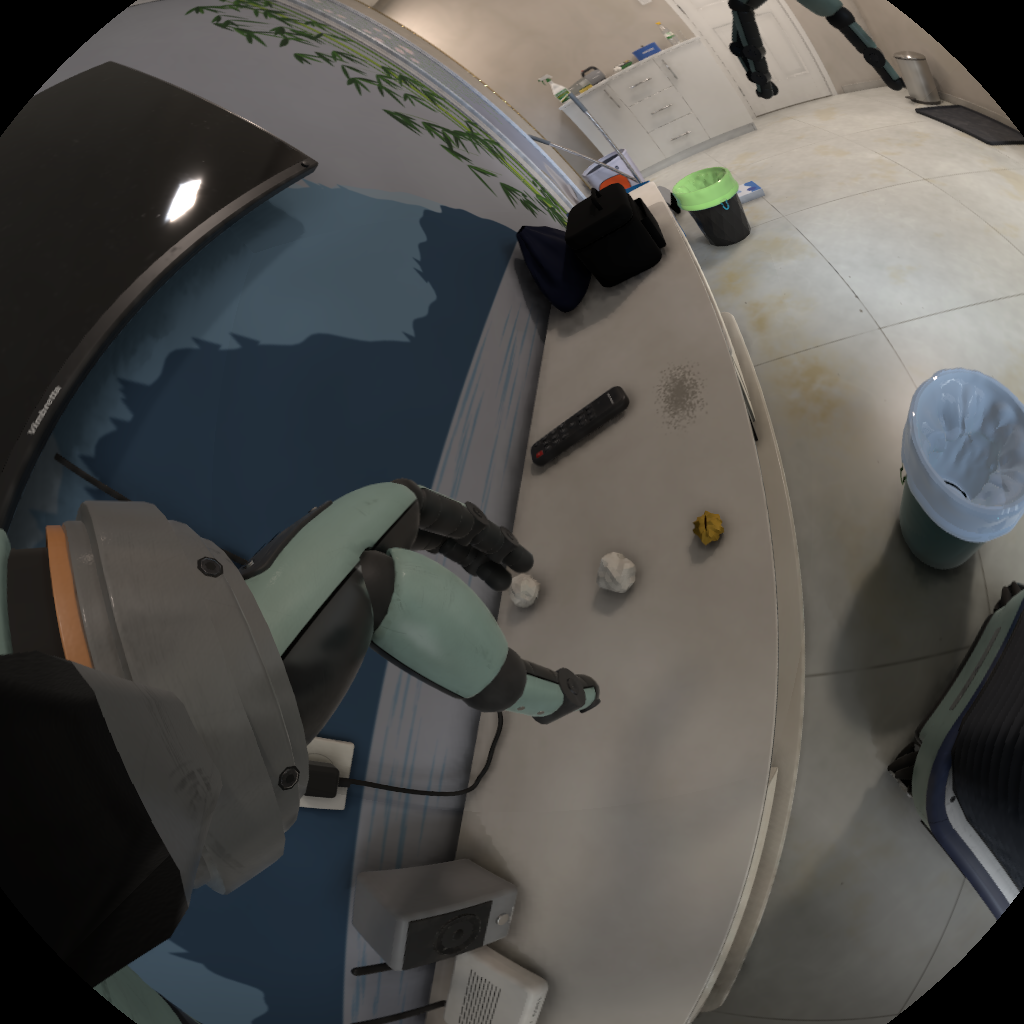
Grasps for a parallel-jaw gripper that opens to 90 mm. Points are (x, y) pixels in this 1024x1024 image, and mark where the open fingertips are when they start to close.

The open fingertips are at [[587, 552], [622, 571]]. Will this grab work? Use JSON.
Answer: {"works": false, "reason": "finger_hits_object"}

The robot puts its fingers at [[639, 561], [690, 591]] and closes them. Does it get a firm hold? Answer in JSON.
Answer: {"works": false, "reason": "finger_hits_object"}

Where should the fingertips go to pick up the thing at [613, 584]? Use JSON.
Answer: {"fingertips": [[612, 602], [626, 546]]}

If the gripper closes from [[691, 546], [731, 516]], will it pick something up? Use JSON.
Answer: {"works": true}

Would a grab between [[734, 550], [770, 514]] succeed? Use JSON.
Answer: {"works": false, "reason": "misses"}

